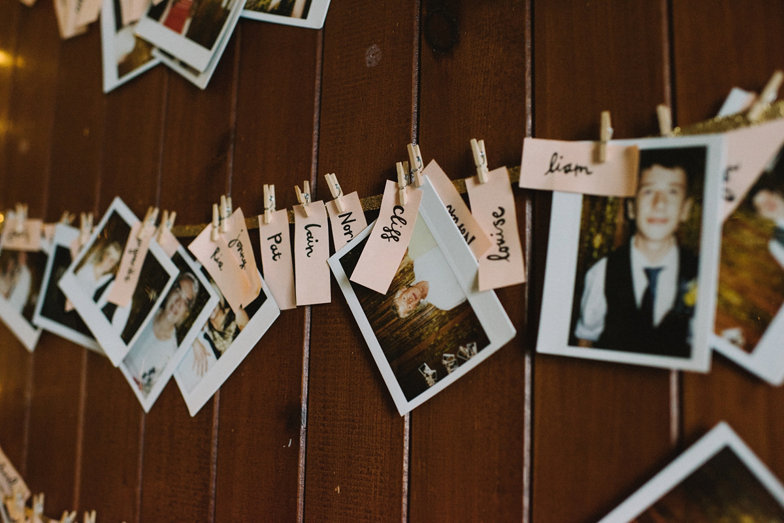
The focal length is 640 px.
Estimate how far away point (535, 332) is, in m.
0.336
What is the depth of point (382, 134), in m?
0.391
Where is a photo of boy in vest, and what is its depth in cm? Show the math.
Pixel: (647, 267)
Opposite edges: (624, 350), (678, 149)
Size in pixels = sqrt((678 - 624)**2 + (350 - 149)**2) = 208 px
Actual size ~ 10.0 cm
Distance from the camera = focal length * actual size / size in pixels = 640 * 10.0 / 208 = 30.8 cm
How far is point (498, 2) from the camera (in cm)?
36.0
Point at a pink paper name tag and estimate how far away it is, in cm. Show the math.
Pixel: (498, 229)
Opposite edges: (490, 172), (505, 286)
Size in pixels = sqrt((505 - 490)**2 + (286 - 172)**2) = 115 px
Actual size ~ 6.2 cm
Distance from the camera = focal length * actual size / size in pixels = 640 * 6.2 / 115 = 34.5 cm
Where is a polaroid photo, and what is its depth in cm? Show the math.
Pixel: (639, 262)
Opposite edges: (595, 358), (698, 138)
Size in pixels = sqrt((698 - 595)**2 + (358 - 138)**2) = 243 px
Actual size ~ 11.8 cm
Distance from the camera = focal length * actual size / size in pixels = 640 * 11.8 / 243 = 31.1 cm
